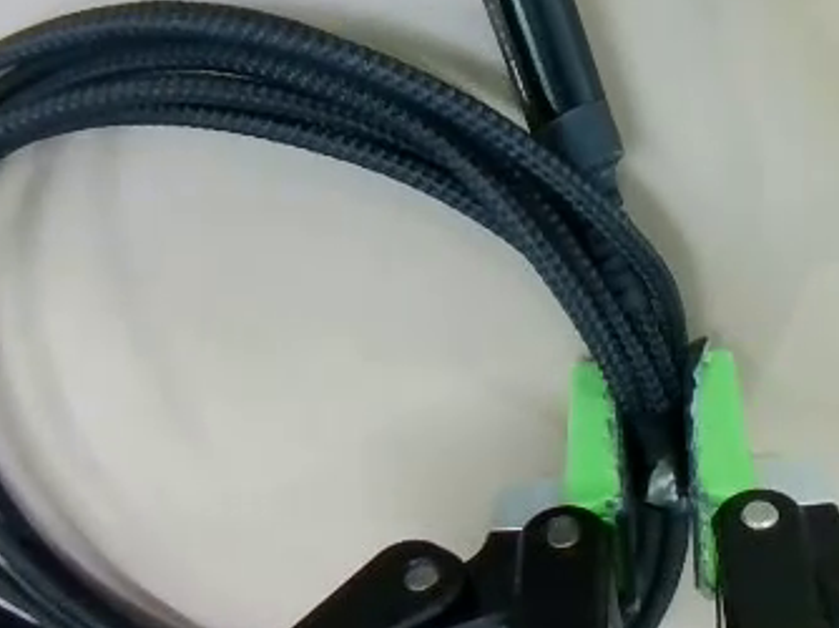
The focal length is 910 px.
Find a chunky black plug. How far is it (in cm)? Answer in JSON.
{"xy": [543, 43], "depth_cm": 12.9}
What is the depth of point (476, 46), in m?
0.137
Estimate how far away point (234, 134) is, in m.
0.144
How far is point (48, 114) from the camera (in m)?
0.136
